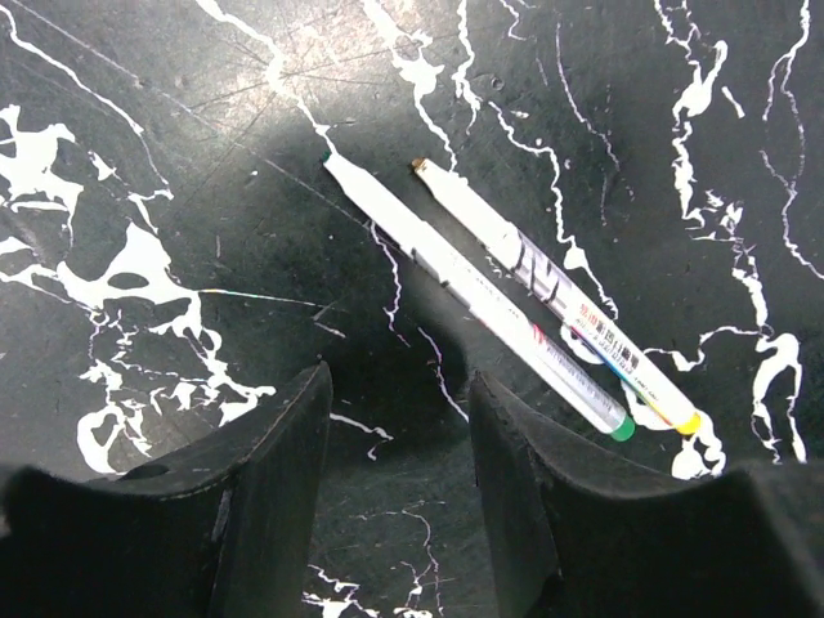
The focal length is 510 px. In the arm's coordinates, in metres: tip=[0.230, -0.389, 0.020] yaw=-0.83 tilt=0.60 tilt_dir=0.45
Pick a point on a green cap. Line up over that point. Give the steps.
Green cap: pixel (622, 434)
Spot straight below the gripper: (394, 370)
Offset right in the image: about 0.081 m
Offset up in the image: about -0.030 m
Image right, in the arm's axes = (cos(yaw), sin(yaw)) = (cos(-0.83), sin(-0.83)) = (0.675, -0.738)
Image up, in the arm's axes = (-sin(yaw), cos(yaw)) = (0.738, 0.675)
Move = offset right * image right + offset up * image up = 0.081 * (0.675, -0.738) + (-0.030) * (0.738, 0.675) = (0.033, -0.080) m
New position = tip + move = (0.230, -0.389) + (0.033, -0.080) = (0.263, -0.469) m
Length of the move = sqrt(0.033^2 + (-0.080)^2) = 0.087 m
Lined up to begin with (within 0.02 m)? 0.087 >= 0.02, so no
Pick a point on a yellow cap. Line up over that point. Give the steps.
Yellow cap: pixel (693, 424)
Spot straight below the gripper: (394, 370)
Offset right in the image: about 0.108 m
Offset up in the image: about -0.028 m
Image right, in the arm's axes = (cos(yaw), sin(yaw)) = (cos(-0.83), sin(-0.83)) = (0.675, -0.738)
Image up, in the arm's axes = (-sin(yaw), cos(yaw)) = (0.738, 0.675)
Move = offset right * image right + offset up * image up = 0.108 * (0.675, -0.738) + (-0.028) * (0.738, 0.675) = (0.052, -0.099) m
New position = tip + move = (0.230, -0.389) + (0.052, -0.099) = (0.282, -0.488) m
Length of the move = sqrt(0.052^2 + (-0.099)^2) = 0.112 m
Lined up to begin with (within 0.02 m)? 0.112 >= 0.02, so no
